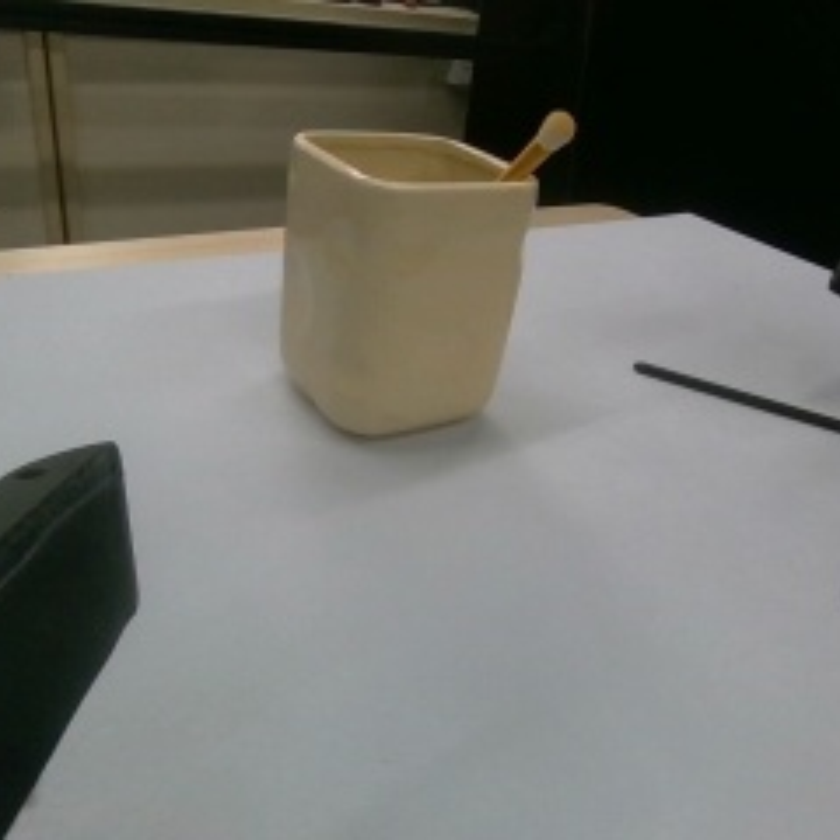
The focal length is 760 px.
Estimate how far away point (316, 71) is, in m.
1.58
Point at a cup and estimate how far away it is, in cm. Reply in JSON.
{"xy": [404, 225], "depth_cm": 26.8}
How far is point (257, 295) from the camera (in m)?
0.43
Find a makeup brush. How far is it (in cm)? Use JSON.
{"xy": [554, 134], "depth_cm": 28.6}
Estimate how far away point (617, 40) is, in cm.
139.3
